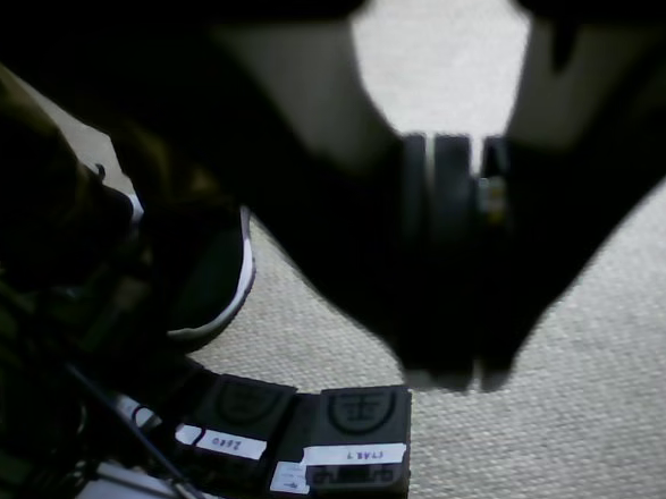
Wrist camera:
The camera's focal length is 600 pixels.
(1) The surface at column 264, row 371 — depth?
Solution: 68.9 cm
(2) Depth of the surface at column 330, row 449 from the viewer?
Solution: 58.2 cm
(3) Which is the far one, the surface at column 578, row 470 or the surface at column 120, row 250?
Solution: The surface at column 120, row 250
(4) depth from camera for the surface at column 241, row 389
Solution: 64.5 cm
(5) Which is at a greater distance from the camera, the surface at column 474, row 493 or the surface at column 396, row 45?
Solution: The surface at column 396, row 45
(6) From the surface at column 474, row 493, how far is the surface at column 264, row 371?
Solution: 26.5 cm
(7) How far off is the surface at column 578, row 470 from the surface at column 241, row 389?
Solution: 34.5 cm
